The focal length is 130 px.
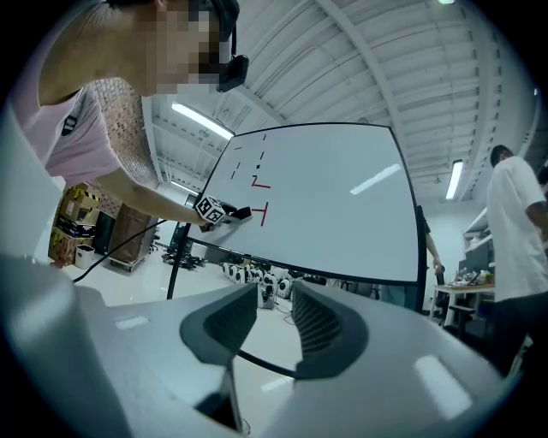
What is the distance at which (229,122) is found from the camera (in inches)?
79.88

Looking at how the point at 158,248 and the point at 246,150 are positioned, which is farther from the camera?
the point at 158,248

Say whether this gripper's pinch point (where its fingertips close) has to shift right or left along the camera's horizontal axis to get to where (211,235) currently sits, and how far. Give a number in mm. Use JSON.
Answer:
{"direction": "left", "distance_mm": 335}

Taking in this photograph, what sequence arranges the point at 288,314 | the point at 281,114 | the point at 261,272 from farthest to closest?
the point at 261,272 > the point at 288,314 > the point at 281,114

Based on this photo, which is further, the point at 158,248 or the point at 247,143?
the point at 158,248

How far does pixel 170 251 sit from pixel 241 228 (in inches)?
196.84

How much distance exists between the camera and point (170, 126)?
2.09 meters

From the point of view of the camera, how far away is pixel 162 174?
13.149 ft

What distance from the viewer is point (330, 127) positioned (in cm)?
68.1

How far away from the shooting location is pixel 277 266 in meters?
0.50

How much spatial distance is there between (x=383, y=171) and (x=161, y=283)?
3031mm

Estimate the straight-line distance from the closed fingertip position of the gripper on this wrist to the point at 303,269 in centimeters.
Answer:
40.1

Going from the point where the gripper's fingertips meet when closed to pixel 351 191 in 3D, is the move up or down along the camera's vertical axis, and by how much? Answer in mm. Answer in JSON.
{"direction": "up", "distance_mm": 175}

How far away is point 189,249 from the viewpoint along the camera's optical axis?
5210 millimetres

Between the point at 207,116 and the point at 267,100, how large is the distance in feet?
3.07

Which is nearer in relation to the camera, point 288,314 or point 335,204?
point 335,204

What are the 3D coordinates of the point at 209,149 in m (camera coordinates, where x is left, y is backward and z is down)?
(1.558, -2.668, -1.662)

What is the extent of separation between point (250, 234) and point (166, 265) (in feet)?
11.02

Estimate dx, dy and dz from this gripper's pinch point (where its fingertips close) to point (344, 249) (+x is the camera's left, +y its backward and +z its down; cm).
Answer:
(-26.6, -33.7, 6.0)

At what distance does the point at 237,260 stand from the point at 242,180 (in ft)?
17.06

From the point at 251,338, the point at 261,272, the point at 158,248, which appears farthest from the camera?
the point at 158,248

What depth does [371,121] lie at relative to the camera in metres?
1.40

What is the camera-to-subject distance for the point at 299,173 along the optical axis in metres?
0.62

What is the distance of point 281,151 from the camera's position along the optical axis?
0.72m

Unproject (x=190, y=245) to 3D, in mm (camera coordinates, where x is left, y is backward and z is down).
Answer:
(3923, -5340, 1246)

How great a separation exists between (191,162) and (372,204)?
4.58 metres

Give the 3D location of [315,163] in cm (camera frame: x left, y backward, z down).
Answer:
(-20.6, -61.6, -28.3)
